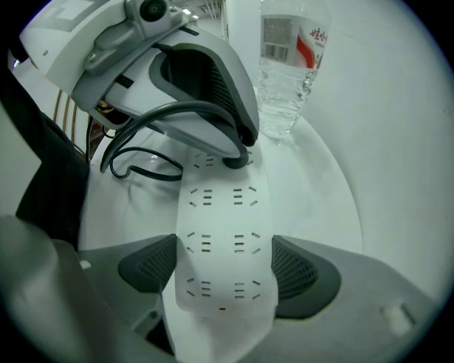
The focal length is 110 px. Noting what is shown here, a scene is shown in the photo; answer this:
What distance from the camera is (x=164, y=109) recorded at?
0.047 metres

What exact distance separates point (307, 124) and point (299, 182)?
12.8 centimetres

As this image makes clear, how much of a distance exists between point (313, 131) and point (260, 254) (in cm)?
21.9

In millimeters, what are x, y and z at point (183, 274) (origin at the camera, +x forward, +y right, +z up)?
(76, -37, -80)

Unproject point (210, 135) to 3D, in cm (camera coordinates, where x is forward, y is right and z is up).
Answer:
(6.6, -1.1, 2.9)

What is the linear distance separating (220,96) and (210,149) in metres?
0.040

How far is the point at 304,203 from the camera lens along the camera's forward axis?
12.4 cm

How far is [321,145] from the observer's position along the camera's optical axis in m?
0.154

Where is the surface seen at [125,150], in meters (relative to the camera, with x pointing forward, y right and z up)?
(0.189, -0.220, 0.067)

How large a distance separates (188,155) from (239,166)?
0.173 ft

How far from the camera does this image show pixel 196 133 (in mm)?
63

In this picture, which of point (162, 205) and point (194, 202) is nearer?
point (194, 202)

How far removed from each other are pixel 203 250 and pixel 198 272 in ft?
0.068

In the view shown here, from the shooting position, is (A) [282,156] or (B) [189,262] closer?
(B) [189,262]

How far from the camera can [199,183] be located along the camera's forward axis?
0.333 ft

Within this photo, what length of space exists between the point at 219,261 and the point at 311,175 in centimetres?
15.7

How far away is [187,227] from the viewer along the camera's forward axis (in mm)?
91

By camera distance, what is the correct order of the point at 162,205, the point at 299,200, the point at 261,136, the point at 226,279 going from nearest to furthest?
the point at 226,279
the point at 299,200
the point at 162,205
the point at 261,136

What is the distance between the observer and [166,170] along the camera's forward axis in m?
0.161

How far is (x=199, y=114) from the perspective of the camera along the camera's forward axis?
0.196 ft

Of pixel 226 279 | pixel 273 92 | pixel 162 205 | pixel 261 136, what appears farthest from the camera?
pixel 261 136

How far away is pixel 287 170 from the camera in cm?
14.3

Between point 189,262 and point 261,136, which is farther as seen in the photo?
point 261,136
